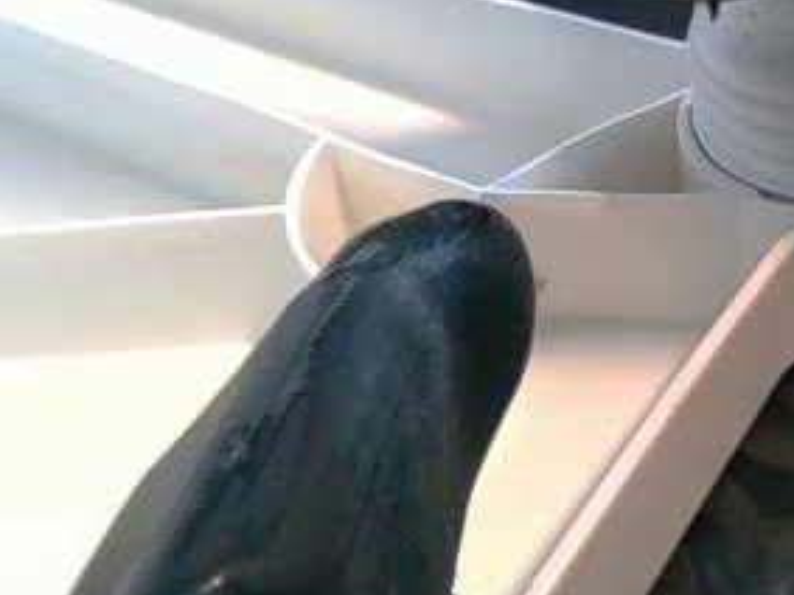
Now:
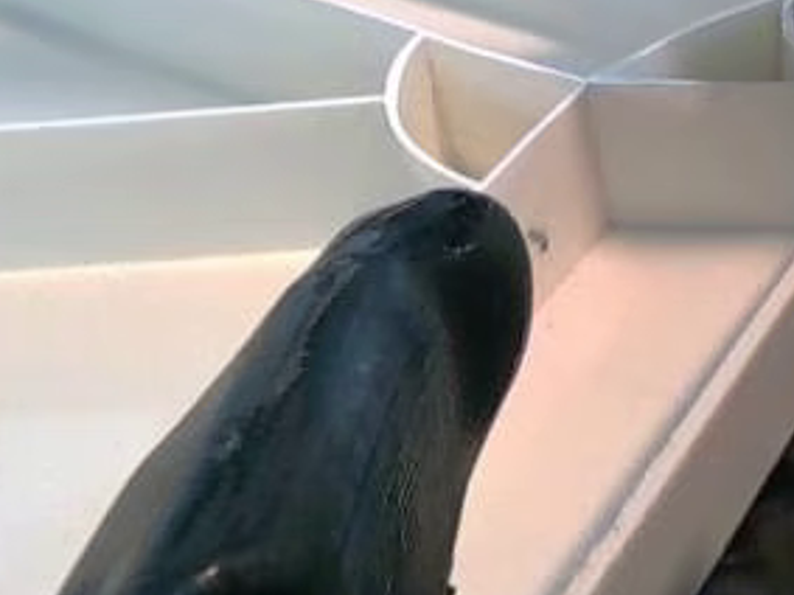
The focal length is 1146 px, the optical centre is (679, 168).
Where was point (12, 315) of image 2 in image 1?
out of view
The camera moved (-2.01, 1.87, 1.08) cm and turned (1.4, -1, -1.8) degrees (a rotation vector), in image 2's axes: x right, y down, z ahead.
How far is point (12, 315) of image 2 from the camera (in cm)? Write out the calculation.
Same point in image 1: out of view, so can't triangulate
Estimated depth ≈ 20.0 cm
